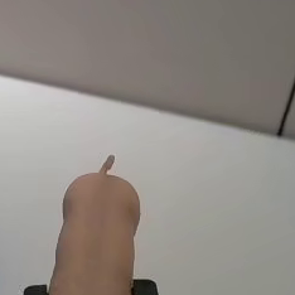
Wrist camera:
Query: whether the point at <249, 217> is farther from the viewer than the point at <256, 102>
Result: No
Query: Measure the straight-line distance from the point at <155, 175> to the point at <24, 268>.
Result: 158 mm
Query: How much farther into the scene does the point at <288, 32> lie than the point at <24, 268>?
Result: 167 mm
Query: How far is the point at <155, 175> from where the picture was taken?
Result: 440 mm
